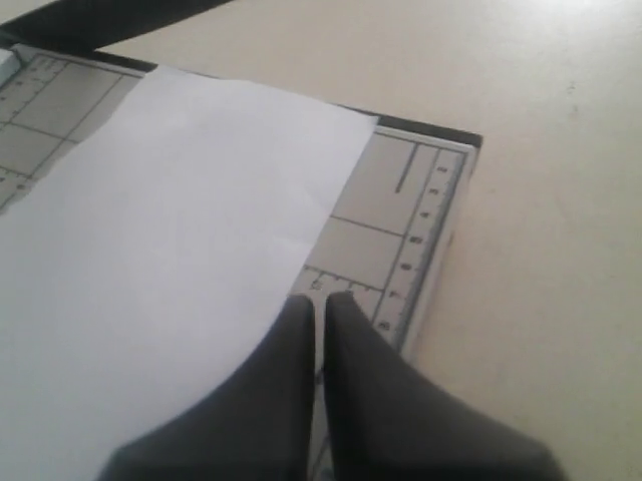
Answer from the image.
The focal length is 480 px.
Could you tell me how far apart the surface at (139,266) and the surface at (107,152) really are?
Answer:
5.6 centimetres
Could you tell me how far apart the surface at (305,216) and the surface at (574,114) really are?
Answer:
14.7 centimetres
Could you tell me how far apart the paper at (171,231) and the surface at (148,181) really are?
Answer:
2.6 centimetres
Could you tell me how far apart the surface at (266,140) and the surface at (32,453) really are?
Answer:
12.1 centimetres
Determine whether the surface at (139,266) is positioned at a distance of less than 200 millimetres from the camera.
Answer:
yes
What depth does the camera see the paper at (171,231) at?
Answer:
16.4 centimetres
